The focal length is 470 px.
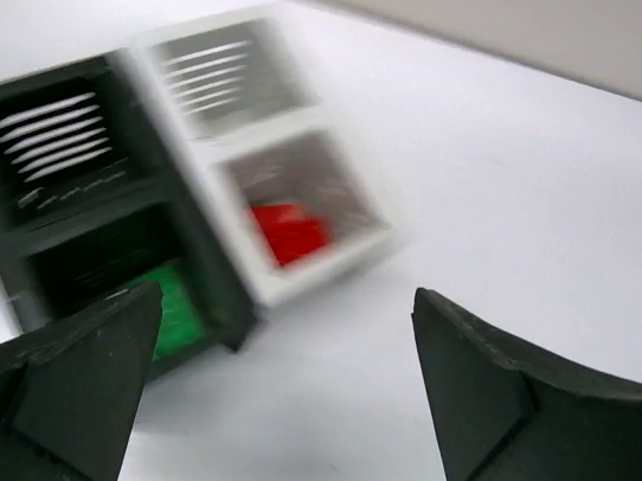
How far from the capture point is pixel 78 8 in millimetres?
426

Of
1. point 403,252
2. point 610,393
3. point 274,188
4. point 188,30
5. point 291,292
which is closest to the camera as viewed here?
point 610,393

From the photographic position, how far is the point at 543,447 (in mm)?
70

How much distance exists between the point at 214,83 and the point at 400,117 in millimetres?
210

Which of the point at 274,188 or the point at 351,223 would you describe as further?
the point at 274,188

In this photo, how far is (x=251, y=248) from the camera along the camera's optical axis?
0.255m

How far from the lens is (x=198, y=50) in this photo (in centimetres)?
31.0

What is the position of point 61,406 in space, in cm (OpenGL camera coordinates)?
(-5.1, -3.3, -8.9)

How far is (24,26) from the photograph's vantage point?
1.329 feet

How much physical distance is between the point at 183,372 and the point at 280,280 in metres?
0.144

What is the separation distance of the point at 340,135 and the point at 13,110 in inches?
7.59

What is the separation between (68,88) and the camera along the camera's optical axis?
0.872ft

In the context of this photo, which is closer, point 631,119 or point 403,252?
point 403,252

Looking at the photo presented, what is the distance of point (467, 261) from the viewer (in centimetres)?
44.6

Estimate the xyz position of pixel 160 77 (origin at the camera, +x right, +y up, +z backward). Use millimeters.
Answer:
(-98, 99, -279)

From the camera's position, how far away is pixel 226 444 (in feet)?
1.097

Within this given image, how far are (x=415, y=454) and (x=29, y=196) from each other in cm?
35.6

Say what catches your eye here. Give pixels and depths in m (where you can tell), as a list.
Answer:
- joined black bin [191, 255]: 0.254 m
- red lego [289, 233]: 0.329 m
- green lego [167, 308]
